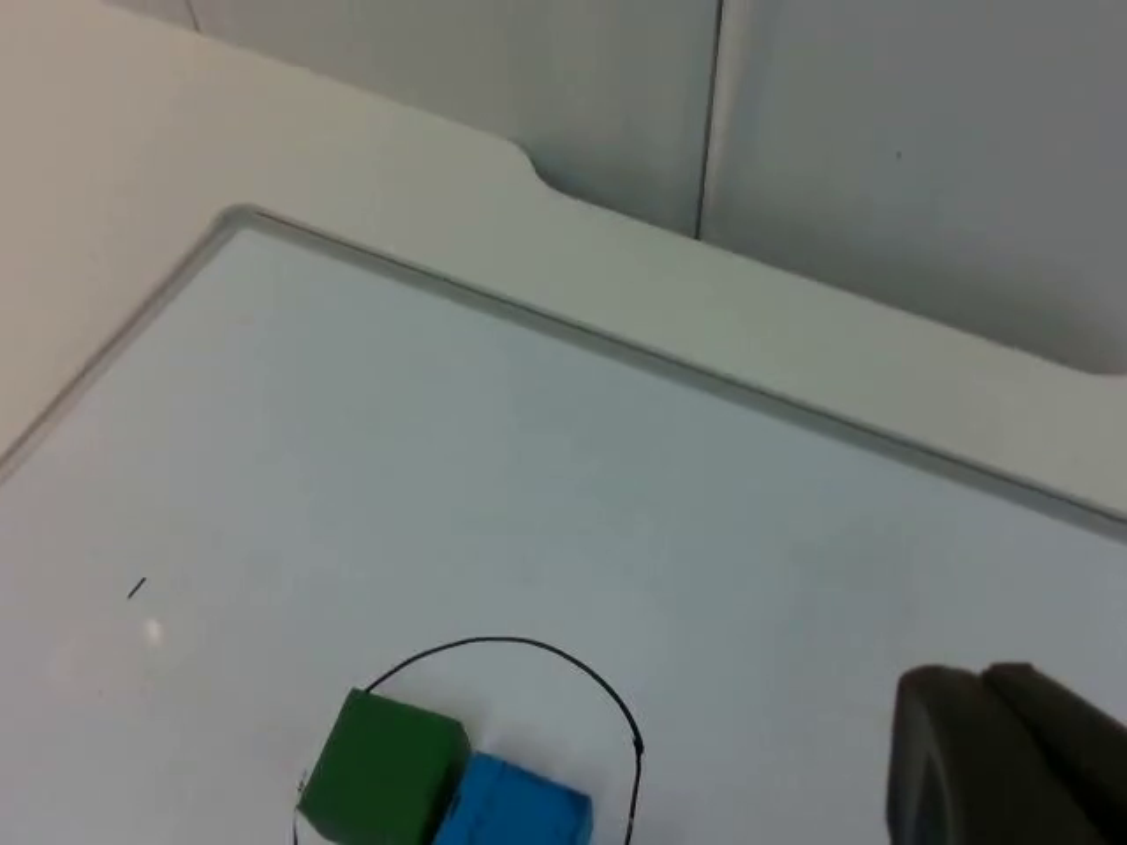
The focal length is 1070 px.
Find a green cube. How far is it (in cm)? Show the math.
Pixel: (393, 757)
Opposite edges: (323, 748), (446, 805)
Size in the image = √((446 − 323)² + (805 − 748)²) = 136 px
Real size ≈ 5.3 cm
Distance = focal length × real size / size in the image = 1070 × 5.3 / 136 = 41.7 cm
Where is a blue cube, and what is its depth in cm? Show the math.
Pixel: (506, 805)
Opposite edges: (453, 799), (590, 799)
Size in the image = 590 − 453 = 137 px
Real size ≈ 5.2 cm
Distance = focal length × real size / size in the image = 1070 × 5.2 / 137 = 40.6 cm
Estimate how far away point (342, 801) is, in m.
0.41
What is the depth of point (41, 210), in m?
0.67
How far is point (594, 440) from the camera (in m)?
0.56
